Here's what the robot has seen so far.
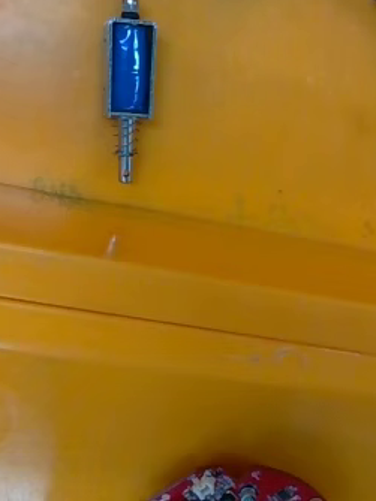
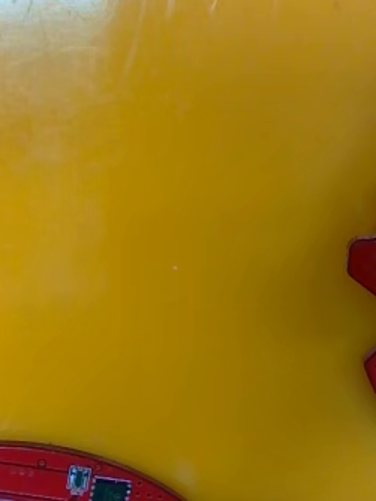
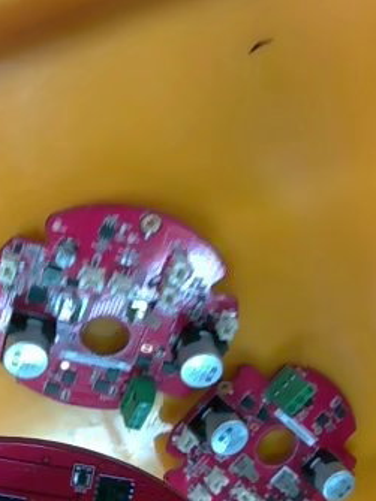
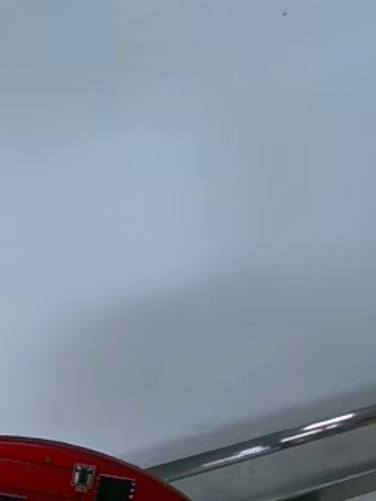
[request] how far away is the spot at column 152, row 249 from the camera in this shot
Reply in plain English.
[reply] The camera's distance to the spot at column 152, row 249 comes out to 0.221 meters.
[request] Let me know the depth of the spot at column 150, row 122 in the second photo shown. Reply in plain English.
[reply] Relative to the camera, the spot at column 150, row 122 in the second photo shown sits at a depth of 0.088 meters.
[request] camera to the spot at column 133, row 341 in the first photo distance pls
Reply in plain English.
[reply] The estimated depth of the spot at column 133, row 341 in the first photo from the camera is 0.165 meters.
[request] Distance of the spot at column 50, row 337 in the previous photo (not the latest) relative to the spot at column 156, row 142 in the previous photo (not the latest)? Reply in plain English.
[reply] The actual distance between the spot at column 156, row 142 in the previous photo (not the latest) and the spot at column 50, row 337 in the previous photo (not the latest) is close to 0.078 meters.
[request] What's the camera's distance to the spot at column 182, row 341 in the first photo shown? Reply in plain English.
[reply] The camera sees the spot at column 182, row 341 in the first photo shown at a depth of 0.166 meters.
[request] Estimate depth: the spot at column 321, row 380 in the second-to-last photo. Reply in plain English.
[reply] The spot at column 321, row 380 in the second-to-last photo sits 0.252 meters from the camera.
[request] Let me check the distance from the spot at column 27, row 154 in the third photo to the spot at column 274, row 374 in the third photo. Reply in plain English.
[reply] A string stretched from the spot at column 27, row 154 in the third photo to the spot at column 274, row 374 in the third photo would measure 0.134 meters.
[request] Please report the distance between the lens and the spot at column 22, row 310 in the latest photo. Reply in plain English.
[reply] The spot at column 22, row 310 in the latest photo lies at roughly 0.215 meters from the camera.
